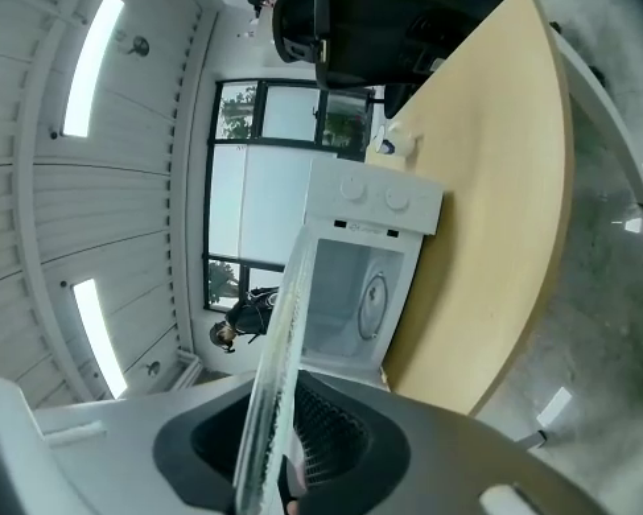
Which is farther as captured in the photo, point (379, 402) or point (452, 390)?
point (452, 390)

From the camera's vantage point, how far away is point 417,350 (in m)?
0.339

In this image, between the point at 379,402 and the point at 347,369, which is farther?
the point at 347,369

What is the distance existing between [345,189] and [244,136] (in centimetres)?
287.1

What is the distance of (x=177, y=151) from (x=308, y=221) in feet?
9.377

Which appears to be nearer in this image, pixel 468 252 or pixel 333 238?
pixel 468 252

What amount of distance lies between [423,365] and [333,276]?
37.3cm

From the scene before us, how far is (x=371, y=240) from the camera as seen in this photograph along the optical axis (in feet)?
1.209

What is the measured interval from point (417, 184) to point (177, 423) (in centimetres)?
38.6

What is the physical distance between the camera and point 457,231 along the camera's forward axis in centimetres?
29.7

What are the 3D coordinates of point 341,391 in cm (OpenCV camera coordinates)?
(1.0, 5.8, 7.7)

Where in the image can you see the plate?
[271, 388]

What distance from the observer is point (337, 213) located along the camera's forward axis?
12.94 inches

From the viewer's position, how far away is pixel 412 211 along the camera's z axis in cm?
32.6

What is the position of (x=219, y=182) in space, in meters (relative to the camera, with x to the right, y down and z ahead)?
(-1.425, -1.110, 2.575)

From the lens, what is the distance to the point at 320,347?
1.610ft

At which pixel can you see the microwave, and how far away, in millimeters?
(363, 275), 630 millimeters

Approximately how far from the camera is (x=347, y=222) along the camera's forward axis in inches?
14.23

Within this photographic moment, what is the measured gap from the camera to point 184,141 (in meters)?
2.066
